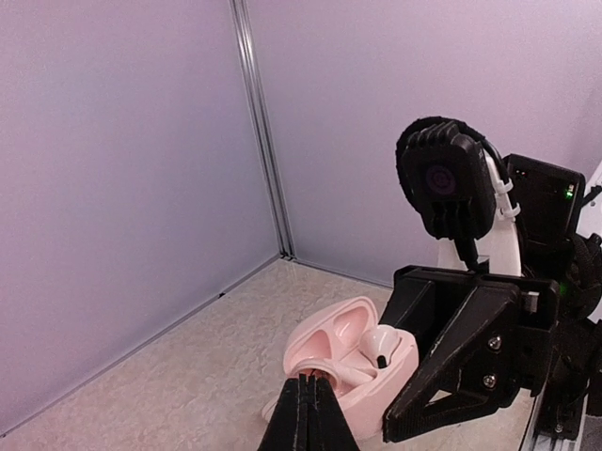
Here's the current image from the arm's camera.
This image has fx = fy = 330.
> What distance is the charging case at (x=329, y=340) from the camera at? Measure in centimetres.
11.6cm
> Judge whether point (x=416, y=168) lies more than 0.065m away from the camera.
Yes
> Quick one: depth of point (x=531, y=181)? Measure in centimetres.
18.2cm
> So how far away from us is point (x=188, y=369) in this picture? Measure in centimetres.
57.2cm
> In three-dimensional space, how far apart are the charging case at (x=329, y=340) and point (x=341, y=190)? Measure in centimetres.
68.6cm
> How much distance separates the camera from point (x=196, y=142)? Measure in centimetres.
72.7cm
